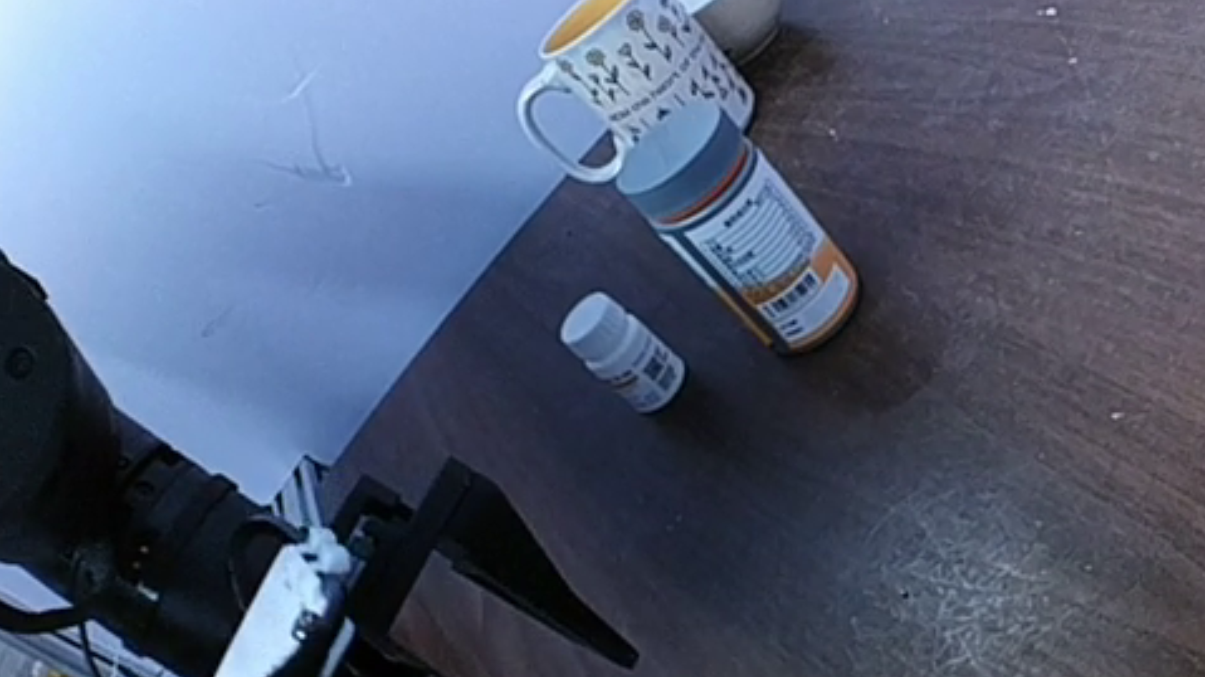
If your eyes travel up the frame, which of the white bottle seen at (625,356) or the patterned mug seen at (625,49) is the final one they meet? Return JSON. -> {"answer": "the patterned mug"}
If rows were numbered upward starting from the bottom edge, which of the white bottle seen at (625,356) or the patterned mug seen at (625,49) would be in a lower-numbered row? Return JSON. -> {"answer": "the white bottle"}
